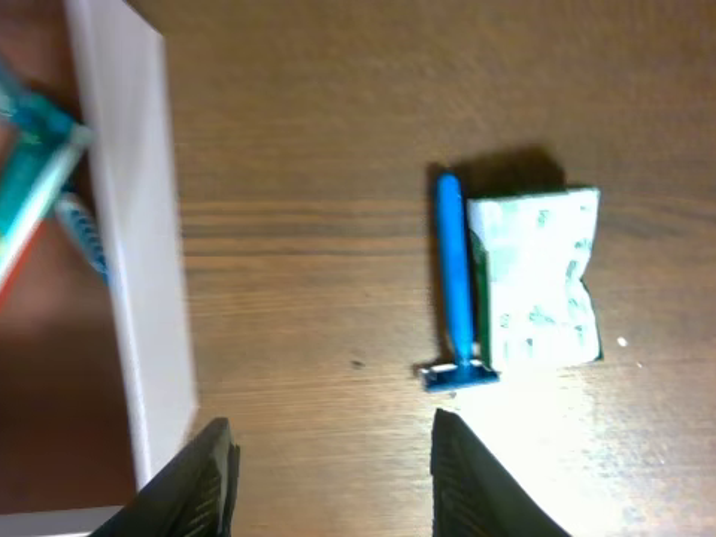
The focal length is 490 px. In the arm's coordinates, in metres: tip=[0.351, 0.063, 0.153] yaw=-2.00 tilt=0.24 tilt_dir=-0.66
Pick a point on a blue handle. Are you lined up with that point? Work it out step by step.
Blue handle: at (452, 223)
Going straight down, the gripper lands at: (297, 273)
Error right in the picture ≈ 0.075 m
Error up in the picture ≈ 0.028 m
Picture right, in the arm's axes = (cos(yaw), sin(yaw)) = (cos(-2.00), sin(-2.00)) = (-0.416, -0.909)
Picture up, in the arm's axes = (-sin(yaw), cos(yaw)) = (0.909, -0.416)
Move = error right × picture right + error up × picture up = 0.075 × (-0.416, -0.909) + 0.028 × (0.909, -0.416) = (-0.006, -0.080) m
Goal = tip + move = (0.351, 0.063) + (-0.006, -0.080) = (0.345, -0.017) m
Length of the move = √((-0.006)² + (-0.080)²) = 0.080 m
Lined up (within 0.02 m)? 0.080 ≥ 0.02, so no
